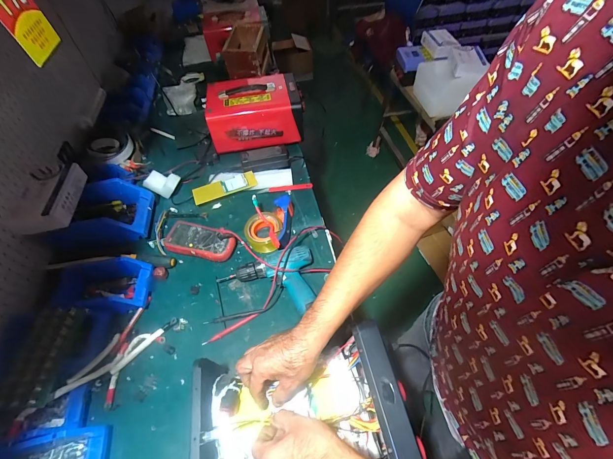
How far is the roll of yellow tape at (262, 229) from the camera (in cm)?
77.2
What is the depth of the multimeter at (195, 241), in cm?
77.2
